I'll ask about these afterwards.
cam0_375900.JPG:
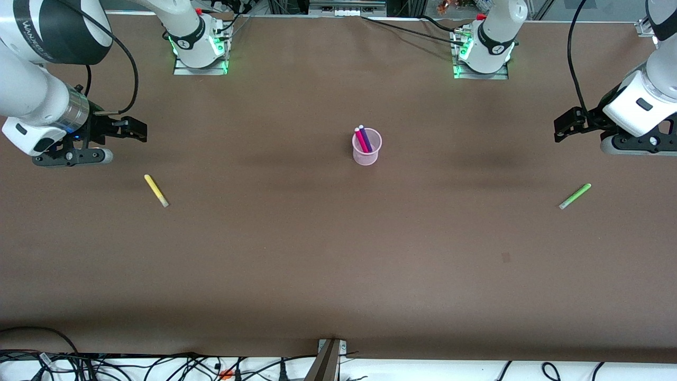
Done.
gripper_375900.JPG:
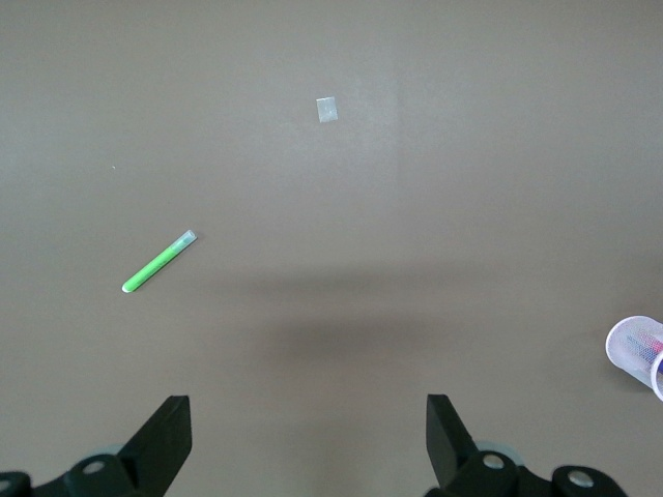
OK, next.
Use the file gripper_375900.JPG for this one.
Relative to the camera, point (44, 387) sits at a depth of 0.611 m.
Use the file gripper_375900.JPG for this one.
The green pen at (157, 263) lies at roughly 0.562 m from the camera.
